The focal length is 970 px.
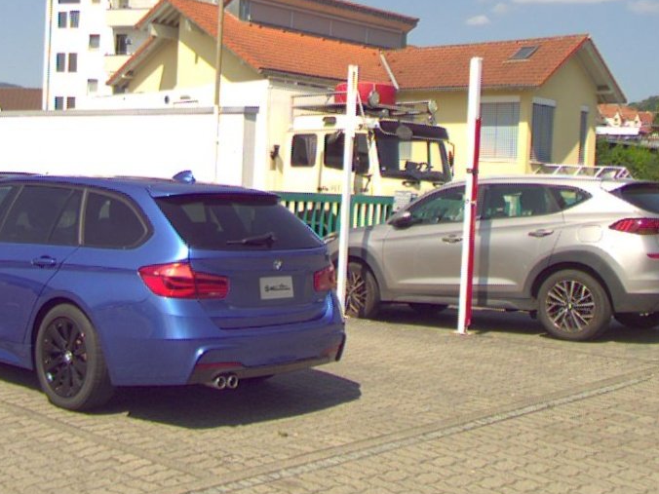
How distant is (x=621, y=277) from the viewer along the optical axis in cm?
1079

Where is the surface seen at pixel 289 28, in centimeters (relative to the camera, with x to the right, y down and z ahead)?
(-179, -908, 4187)

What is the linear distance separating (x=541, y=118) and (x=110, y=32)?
3022 centimetres

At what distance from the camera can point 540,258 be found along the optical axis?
1046 cm

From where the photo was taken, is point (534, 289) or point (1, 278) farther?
point (534, 289)

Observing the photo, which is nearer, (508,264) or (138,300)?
(138,300)

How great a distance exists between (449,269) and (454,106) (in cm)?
3086

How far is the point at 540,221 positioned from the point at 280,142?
6.41 meters

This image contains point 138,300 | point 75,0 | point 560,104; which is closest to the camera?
point 138,300

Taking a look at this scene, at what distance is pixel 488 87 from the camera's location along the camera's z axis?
40161 mm

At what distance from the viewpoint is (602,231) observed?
33.2 feet

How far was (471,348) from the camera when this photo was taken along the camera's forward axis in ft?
29.1

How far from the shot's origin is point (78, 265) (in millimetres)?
5770

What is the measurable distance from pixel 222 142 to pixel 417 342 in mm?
4256

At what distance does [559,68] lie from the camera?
40497mm

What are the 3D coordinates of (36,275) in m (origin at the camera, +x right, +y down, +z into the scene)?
(-1.87, 0.18, 5.99)

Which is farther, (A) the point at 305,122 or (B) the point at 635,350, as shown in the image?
(A) the point at 305,122

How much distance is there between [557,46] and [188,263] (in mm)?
36778

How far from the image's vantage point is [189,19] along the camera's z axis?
37.6m

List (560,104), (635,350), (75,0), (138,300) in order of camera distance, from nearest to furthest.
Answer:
(138,300) < (635,350) < (560,104) < (75,0)

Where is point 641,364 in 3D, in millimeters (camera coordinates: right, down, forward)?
(2420, 887, 8452)

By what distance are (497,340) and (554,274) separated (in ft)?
4.37

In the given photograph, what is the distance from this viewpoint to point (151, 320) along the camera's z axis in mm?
5440
